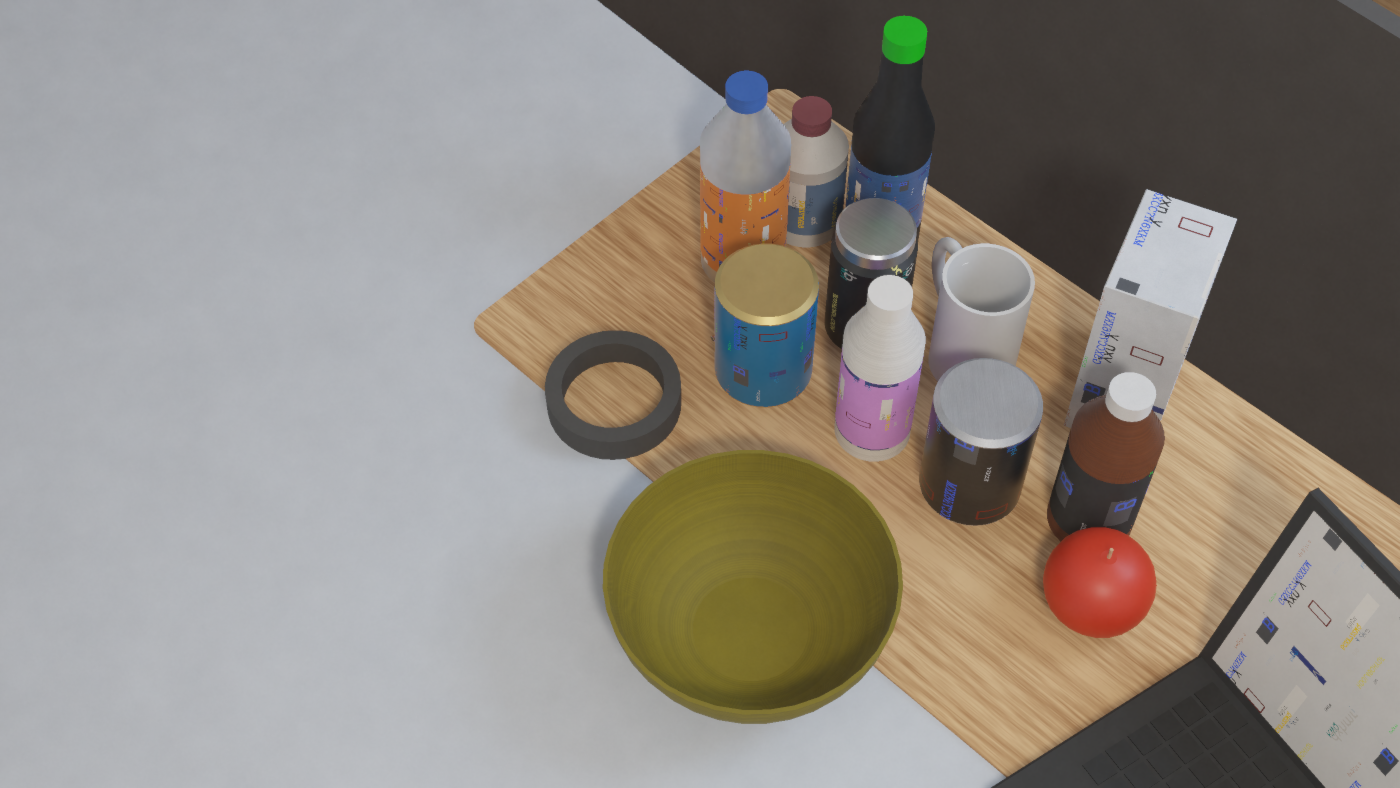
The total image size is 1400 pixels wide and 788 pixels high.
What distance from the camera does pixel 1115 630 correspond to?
1.18m

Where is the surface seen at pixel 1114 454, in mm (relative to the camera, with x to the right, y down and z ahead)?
(271, 40, 1155)

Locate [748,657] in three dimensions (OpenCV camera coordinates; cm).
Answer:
(3.3, 17.9, 120.2)

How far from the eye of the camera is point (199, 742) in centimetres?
117.5

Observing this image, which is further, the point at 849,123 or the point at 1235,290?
the point at 849,123

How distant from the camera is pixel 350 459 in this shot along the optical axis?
130.2 centimetres

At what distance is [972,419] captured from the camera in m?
1.18

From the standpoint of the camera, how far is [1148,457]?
1.16m

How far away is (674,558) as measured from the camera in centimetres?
122.6

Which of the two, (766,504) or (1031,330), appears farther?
(1031,330)

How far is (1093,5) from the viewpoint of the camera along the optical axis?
1.62m

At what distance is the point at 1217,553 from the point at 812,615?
0.29 meters

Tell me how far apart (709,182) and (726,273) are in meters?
0.08

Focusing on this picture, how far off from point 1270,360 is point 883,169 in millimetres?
609

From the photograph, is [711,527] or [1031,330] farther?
[1031,330]

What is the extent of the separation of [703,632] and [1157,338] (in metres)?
0.37

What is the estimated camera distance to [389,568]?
1.25m
